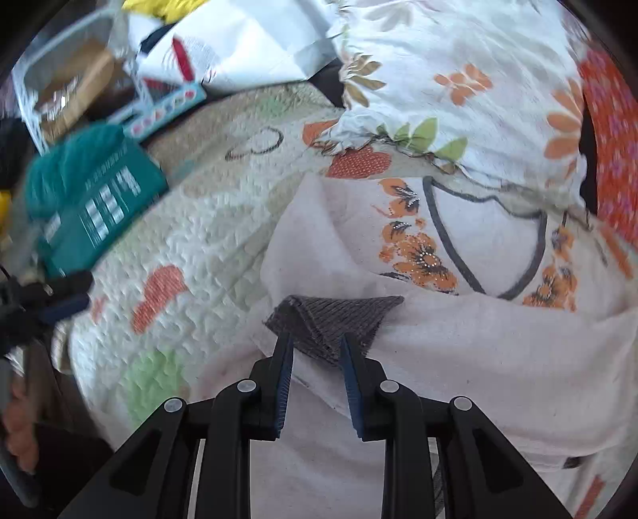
1. I need the actual distance from the surface at (236, 92) to the surface at (284, 429), not the on-screen one.
655 mm
2. Say the depth of the surface at (284, 429).
155 mm
3. I want to know how far the surface at (434, 119) is from the surface at (236, 280).
323 mm
